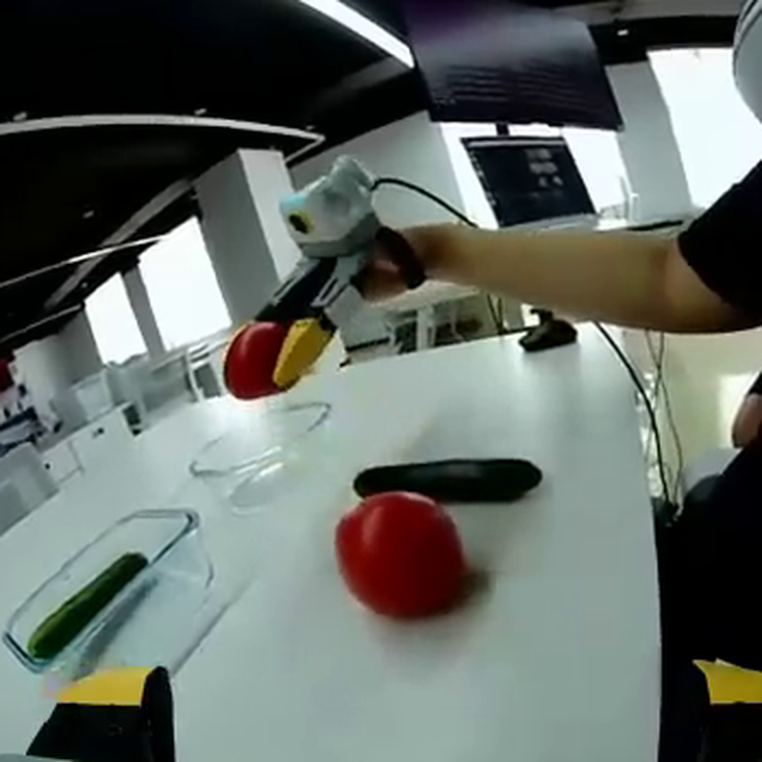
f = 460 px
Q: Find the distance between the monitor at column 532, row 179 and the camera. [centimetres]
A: It's roughly 87.4 cm from the lens.
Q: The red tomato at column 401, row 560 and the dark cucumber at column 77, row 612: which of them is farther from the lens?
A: It would be the dark cucumber.
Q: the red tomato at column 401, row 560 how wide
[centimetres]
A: Just about 6.9 cm.
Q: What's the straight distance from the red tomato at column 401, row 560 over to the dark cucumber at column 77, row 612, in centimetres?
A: They're about 28.1 cm apart.
